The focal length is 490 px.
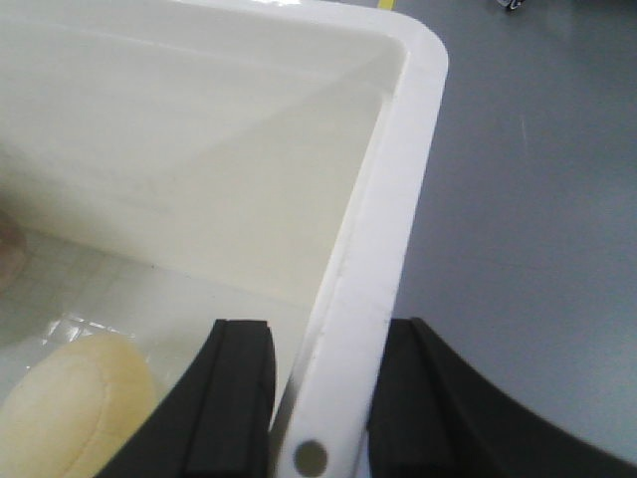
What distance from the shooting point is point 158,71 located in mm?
185

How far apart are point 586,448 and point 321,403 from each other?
0.133 ft

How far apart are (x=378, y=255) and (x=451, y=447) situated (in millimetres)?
38

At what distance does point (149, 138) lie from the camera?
0.23 meters

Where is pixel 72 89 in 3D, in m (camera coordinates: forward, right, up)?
(0.212, -0.105, 0.057)

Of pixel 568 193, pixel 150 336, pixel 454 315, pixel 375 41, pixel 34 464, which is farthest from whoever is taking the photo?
pixel 568 193

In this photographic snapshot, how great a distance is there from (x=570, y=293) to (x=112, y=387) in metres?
1.15

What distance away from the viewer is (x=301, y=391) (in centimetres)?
9.3

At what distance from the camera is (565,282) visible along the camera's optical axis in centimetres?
122.3

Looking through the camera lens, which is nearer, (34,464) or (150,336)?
(34,464)

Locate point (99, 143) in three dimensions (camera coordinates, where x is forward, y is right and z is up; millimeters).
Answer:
(250, -110, 40)

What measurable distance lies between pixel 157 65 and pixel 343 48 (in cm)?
7.2

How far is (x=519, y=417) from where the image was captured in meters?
0.07

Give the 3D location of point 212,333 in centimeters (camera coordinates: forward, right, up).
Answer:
(10.0, -2.1, -2.2)

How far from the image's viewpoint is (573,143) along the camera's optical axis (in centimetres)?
154.3

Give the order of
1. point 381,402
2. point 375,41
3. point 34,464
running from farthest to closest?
point 34,464, point 375,41, point 381,402

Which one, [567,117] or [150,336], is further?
[567,117]

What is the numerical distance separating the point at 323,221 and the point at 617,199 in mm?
1405

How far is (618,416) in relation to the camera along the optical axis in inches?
42.50

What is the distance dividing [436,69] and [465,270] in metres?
1.17

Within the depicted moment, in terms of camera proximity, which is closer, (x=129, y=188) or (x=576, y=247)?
(x=129, y=188)

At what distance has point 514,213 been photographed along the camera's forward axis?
1.38m

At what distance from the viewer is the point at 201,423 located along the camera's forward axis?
0.08 metres
